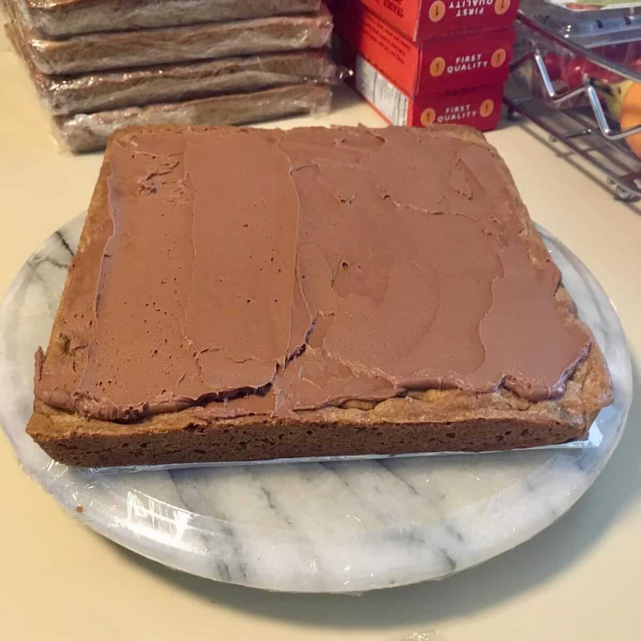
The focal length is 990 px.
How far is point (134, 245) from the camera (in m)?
0.457
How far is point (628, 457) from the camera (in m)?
0.459
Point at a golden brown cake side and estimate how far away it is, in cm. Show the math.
Pixel: (323, 423)
Endpoints: (36, 409), (611, 396)
Size in the image = √((611 − 36)² + (409 − 396)²) = 575 px
Real size ≈ 24.5 cm
Depth = focal length × real size / size in the image = 990 × 24.5 / 575 = 42.2 cm
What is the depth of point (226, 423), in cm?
41.3
